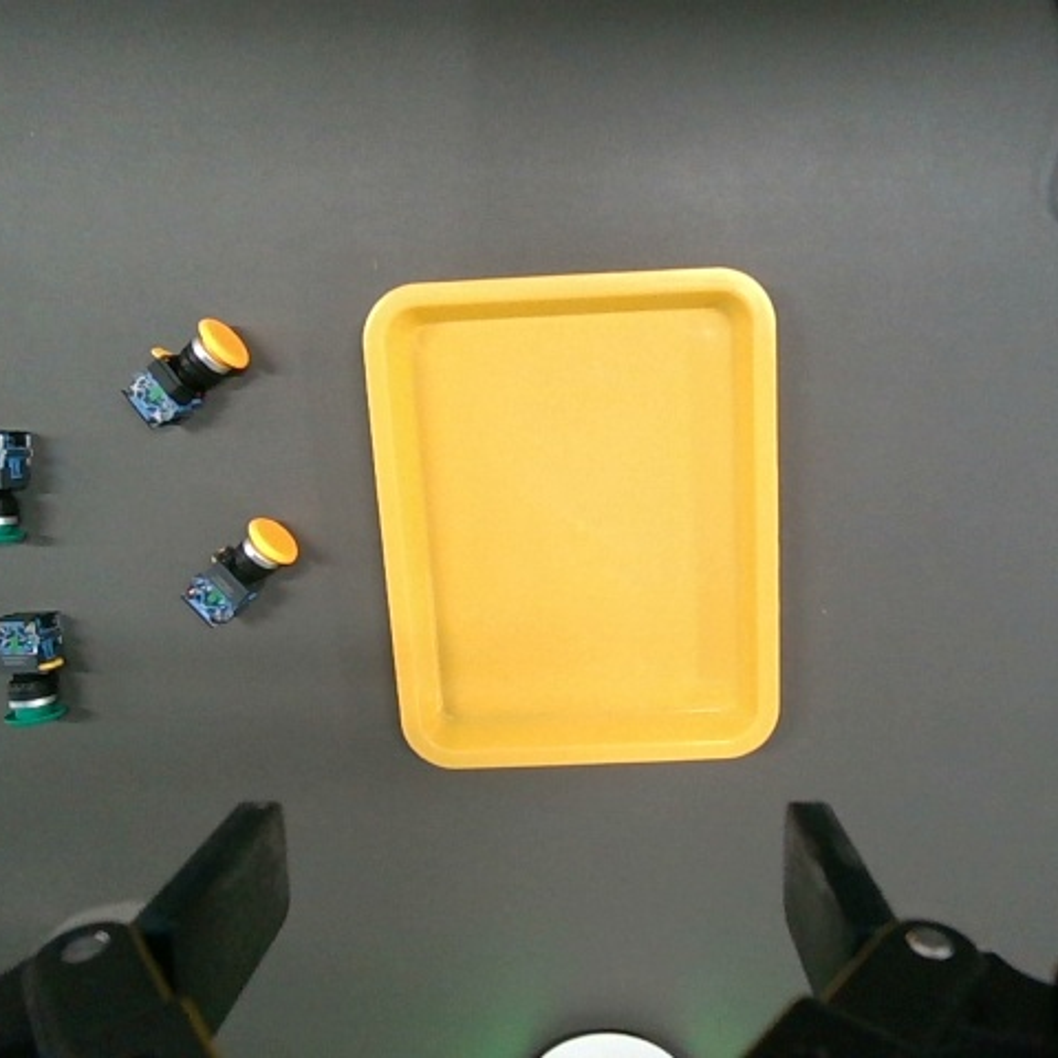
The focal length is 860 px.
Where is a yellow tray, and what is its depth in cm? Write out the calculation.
Location: (580, 519)
Endpoints: (567, 276), (585, 762)
Size in pixels = √((585 - 567)² + (762 - 276)²) = 486 px
True size ≈ 33.2 cm
Distance = focal length × true size / size in pixels = 860 × 33.2 / 486 = 58.7 cm
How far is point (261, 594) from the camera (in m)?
0.619
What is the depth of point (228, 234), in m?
0.570
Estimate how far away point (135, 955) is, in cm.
10.6
